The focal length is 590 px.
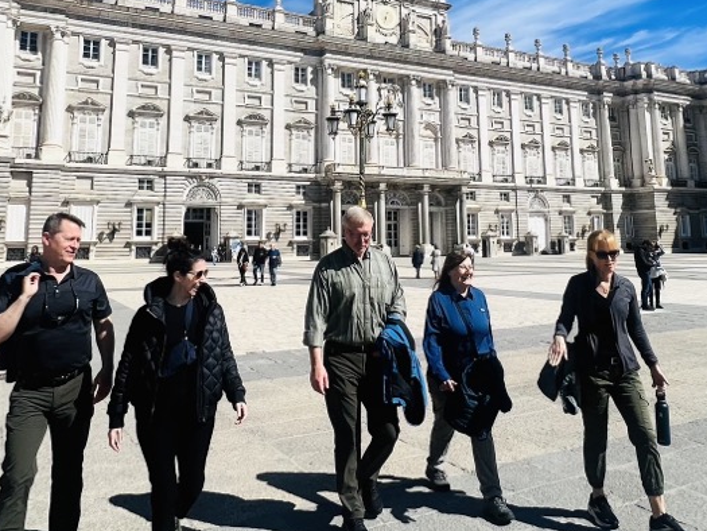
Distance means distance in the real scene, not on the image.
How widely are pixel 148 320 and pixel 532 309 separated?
1055 cm

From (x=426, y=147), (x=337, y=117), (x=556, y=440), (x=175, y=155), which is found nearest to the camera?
(x=556, y=440)

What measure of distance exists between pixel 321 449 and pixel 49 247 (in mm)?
2484

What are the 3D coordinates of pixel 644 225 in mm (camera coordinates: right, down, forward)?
(23496, -3380, 47198)

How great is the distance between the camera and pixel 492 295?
15104mm

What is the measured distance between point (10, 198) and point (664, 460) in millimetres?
31544

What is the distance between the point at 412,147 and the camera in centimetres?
3908

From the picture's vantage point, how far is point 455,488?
3858mm

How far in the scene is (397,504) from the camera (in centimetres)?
363

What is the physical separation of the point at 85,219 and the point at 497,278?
2130 cm

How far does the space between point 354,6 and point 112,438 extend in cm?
4022

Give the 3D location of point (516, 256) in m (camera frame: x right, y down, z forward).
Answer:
(11.68, -0.80, 42.13)

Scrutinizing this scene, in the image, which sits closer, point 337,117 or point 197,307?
point 197,307

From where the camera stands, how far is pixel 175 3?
3349 cm

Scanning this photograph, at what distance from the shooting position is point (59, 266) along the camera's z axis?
2.90 metres

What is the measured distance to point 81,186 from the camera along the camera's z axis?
30.8 metres

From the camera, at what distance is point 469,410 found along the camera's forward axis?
134 inches

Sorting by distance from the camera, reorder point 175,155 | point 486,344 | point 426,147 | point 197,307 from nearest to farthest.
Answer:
point 197,307 < point 486,344 < point 175,155 < point 426,147

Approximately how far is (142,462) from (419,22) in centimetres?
4174

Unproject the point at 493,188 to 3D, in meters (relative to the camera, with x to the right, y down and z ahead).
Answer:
(10.23, -5.79, 42.52)

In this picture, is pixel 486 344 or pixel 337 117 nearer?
pixel 486 344

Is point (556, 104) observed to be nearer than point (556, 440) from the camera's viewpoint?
No

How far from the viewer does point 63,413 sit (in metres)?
2.89
